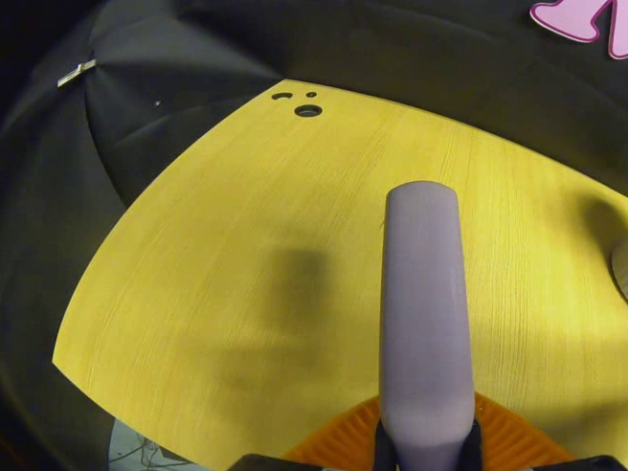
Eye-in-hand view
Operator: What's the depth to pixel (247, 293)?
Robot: about 33.4 centimeters
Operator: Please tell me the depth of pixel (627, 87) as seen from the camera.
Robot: about 24.1 centimeters
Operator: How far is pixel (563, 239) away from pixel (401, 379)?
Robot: about 45.5 centimeters
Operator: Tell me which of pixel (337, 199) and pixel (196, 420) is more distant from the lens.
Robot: pixel (337, 199)
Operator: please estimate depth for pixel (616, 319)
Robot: about 27.1 centimeters
